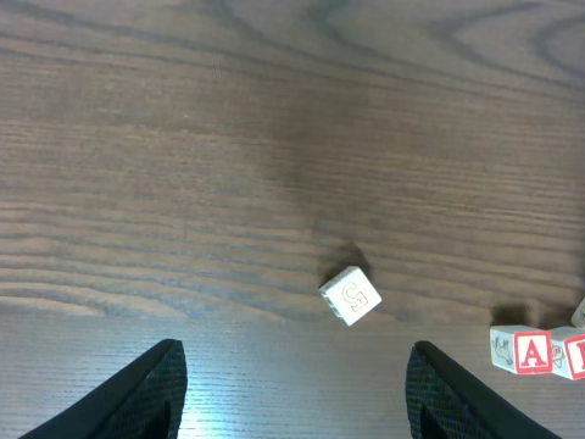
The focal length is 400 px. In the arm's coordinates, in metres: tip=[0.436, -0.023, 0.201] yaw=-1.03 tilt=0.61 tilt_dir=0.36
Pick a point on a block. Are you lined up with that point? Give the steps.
Block: pixel (347, 292)
Going straight down, the gripper lands at: (256, 304)
Offset right in the picture ≈ 0.062 m
Offset up in the picture ≈ 0.010 m
Picture right, in the arm's axes = (cos(yaw), sin(yaw)) = (cos(-1.03), sin(-1.03)) = (0.515, -0.857)
Picture up, in the arm's axes = (-sin(yaw), cos(yaw)) = (0.857, 0.515)
Move = offset right · picture right + offset up · picture up = 0.062 · (0.515, -0.857) + 0.010 · (0.857, 0.515) = (0.041, -0.048) m
New position = tip + move = (0.436, -0.023) + (0.041, -0.048) = (0.477, -0.071) m
Length of the move = √(0.041² + (-0.048)²) = 0.063 m
Lined up (within 0.02 m)? 0.063 ≥ 0.02, so no
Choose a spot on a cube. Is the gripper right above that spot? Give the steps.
Cube: pixel (522, 346)
Going straight down, the gripper lands at: (256, 304)
Offset right in the picture ≈ 0.193 m
Offset up in the picture ≈ -0.030 m
Picture right, in the arm's axes = (cos(yaw), sin(yaw)) = (cos(-1.03), sin(-1.03)) = (0.515, -0.857)
Picture up, in the arm's axes = (-sin(yaw), cos(yaw)) = (0.857, 0.515)
Move = offset right · picture right + offset up · picture up = 0.193 · (0.515, -0.857) + (-0.030) · (0.857, 0.515) = (0.074, -0.181) m
New position = tip + move = (0.436, -0.023) + (0.074, -0.181) = (0.510, -0.204) m
Length of the move = √(0.074² + (-0.181)²) = 0.196 m
Lined up (within 0.02 m)? 0.196 ≥ 0.02, so no
